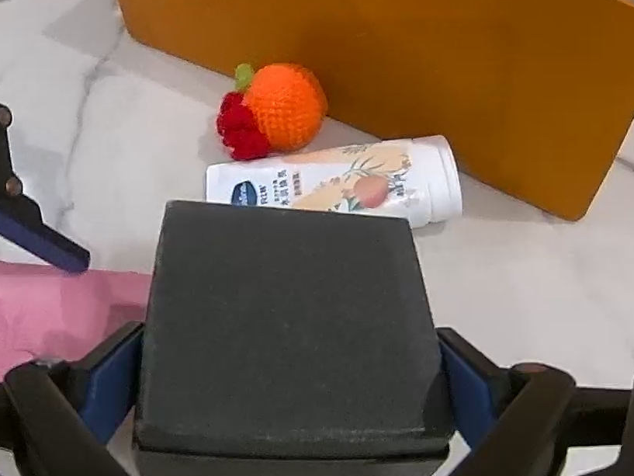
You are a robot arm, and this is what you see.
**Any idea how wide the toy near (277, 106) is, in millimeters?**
51 millimeters

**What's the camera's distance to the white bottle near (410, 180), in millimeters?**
242 millimeters

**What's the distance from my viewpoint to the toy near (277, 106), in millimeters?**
265 millimeters

